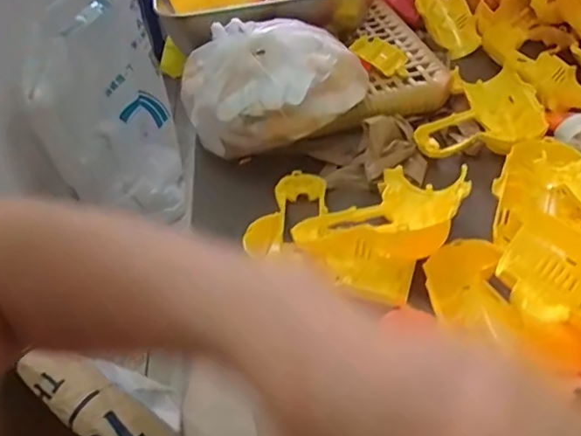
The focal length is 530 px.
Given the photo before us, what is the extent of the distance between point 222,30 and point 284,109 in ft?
0.37

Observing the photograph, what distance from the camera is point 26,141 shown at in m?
1.15

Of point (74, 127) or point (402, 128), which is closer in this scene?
point (402, 128)

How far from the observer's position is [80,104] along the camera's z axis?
120.2 cm

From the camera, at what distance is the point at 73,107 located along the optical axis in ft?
3.91

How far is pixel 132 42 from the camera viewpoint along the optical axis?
129.4 cm

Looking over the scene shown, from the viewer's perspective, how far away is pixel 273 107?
0.45 meters

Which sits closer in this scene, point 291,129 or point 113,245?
point 113,245

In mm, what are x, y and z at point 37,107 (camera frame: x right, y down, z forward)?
(-524, -228, 1104)

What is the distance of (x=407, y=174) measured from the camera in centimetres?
49.2

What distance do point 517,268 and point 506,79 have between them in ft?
0.99

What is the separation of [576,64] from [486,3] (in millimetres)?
140

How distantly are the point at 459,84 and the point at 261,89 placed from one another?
227mm

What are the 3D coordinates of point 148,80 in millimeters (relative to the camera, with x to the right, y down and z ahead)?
(-354, -343, 1336)

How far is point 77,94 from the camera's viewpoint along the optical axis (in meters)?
1.18

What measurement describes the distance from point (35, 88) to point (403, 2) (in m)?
0.78

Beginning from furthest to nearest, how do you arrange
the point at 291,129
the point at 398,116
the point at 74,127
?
the point at 74,127, the point at 398,116, the point at 291,129

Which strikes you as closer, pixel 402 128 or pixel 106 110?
pixel 402 128

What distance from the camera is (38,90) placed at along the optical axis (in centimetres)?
108.9

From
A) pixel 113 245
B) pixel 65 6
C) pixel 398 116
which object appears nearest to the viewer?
pixel 113 245

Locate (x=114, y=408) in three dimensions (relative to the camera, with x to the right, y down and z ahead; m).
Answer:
(-0.170, 0.183, 0.513)

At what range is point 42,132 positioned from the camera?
1.17 metres

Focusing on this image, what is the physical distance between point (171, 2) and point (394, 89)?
0.28 meters
